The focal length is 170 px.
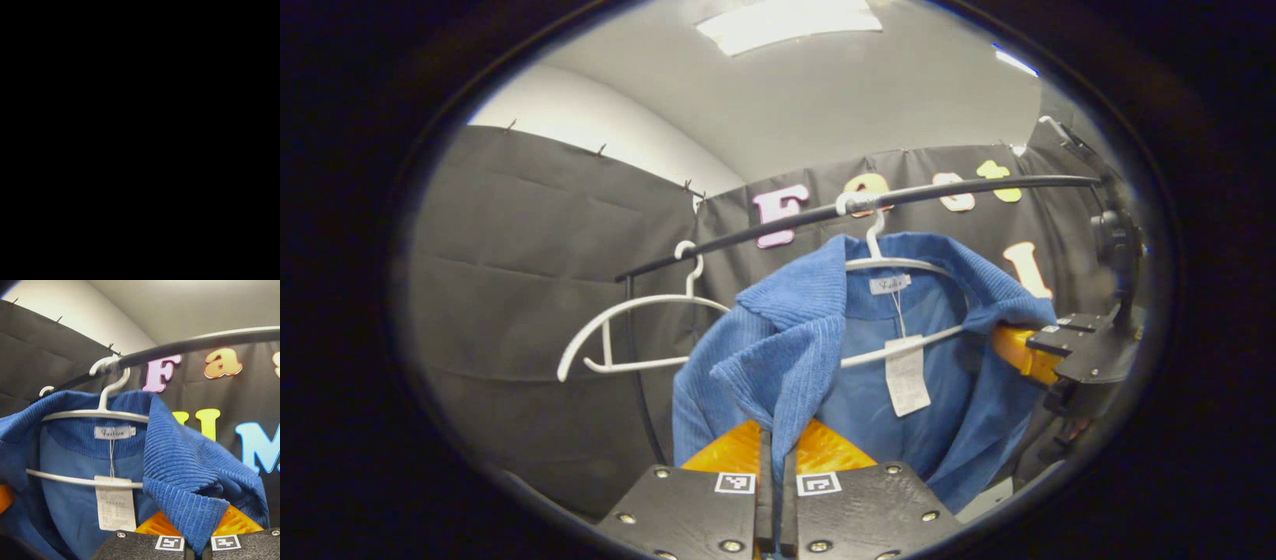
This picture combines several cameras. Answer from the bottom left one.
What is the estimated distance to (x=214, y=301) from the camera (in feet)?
4.690

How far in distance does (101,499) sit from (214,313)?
2481 millimetres

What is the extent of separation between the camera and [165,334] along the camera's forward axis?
2.332 m

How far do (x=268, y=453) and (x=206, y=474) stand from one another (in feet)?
2.257

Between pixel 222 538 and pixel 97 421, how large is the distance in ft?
0.647

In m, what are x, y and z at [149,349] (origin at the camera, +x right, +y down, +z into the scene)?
(0.006, -0.093, 0.179)

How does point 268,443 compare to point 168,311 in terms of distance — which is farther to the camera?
point 168,311

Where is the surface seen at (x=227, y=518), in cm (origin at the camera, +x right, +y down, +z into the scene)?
(5.1, 7.7, 8.2)

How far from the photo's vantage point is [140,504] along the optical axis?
0.190 meters

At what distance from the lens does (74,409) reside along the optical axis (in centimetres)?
21.0

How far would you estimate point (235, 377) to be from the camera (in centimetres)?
75.1

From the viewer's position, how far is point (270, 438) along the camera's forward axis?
1.869ft

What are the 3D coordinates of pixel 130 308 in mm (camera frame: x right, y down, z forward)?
(-310, -1761, 1854)

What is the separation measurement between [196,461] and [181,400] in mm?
798

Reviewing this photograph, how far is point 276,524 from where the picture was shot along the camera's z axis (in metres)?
0.399

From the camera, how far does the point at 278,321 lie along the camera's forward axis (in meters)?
1.289

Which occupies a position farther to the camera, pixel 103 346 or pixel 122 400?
pixel 103 346

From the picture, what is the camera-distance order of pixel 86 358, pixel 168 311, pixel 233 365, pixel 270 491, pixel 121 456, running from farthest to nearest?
pixel 168 311
pixel 86 358
pixel 233 365
pixel 270 491
pixel 121 456

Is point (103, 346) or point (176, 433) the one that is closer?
point (176, 433)

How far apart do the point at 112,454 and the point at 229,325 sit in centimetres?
256.4

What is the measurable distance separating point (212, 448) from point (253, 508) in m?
0.091

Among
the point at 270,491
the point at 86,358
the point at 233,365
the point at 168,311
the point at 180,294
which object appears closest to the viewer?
the point at 270,491

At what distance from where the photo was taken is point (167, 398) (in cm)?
93.9
